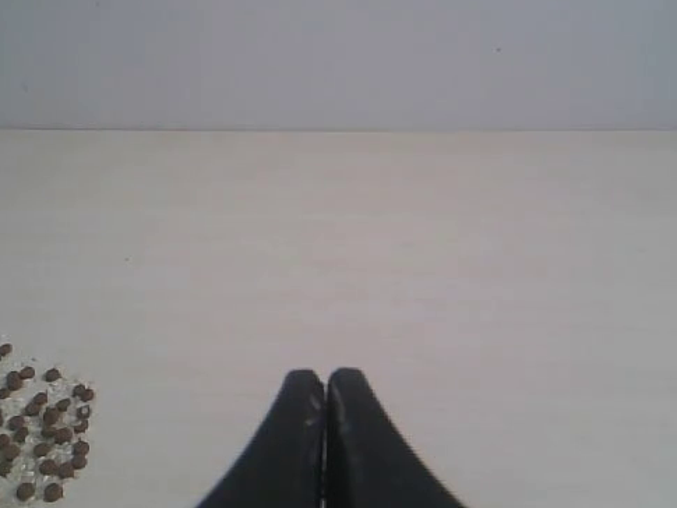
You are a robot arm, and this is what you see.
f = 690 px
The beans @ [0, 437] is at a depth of 0.364 metres.
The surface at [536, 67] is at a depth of 0.617 metres.
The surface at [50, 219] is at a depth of 0.545 metres.
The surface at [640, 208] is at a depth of 0.540 metres.
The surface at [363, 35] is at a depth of 0.612 metres.
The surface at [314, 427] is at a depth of 0.096 metres.
